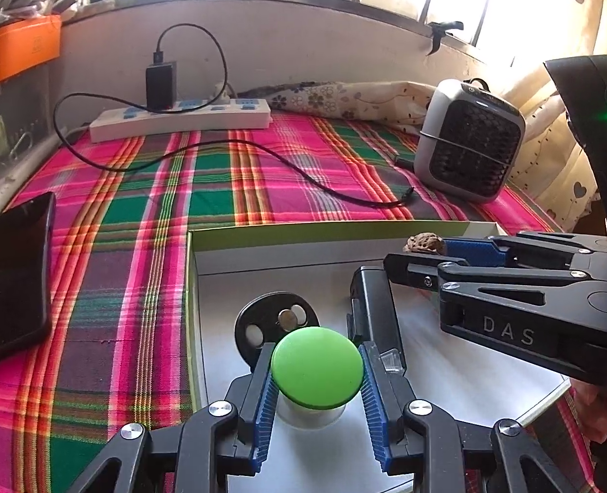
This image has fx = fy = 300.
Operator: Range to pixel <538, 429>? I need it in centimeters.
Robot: roughly 11.8 cm
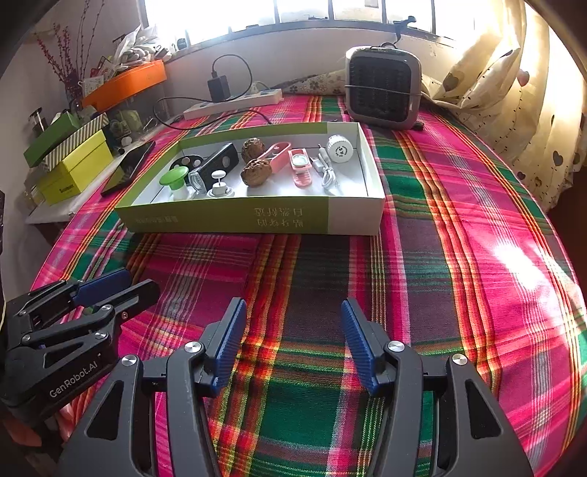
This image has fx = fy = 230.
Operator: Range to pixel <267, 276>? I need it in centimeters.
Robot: roughly 14.9 cm
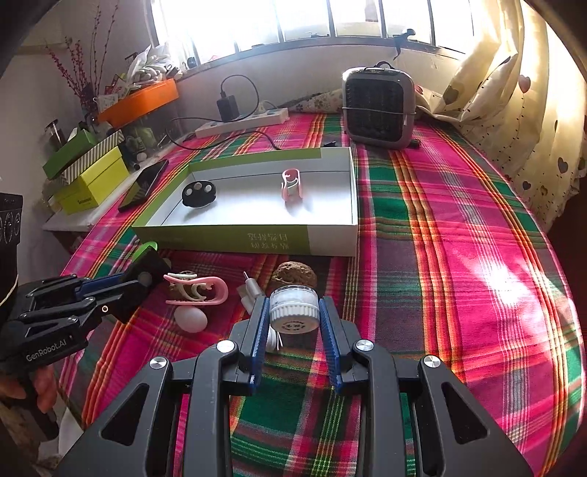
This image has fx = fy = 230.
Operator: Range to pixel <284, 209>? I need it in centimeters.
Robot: roughly 24.1 cm
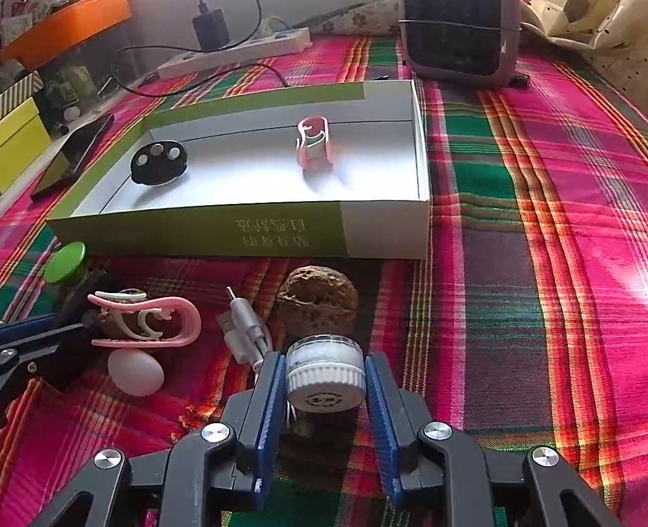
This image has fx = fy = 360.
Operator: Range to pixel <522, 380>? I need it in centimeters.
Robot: roughly 12.0 cm
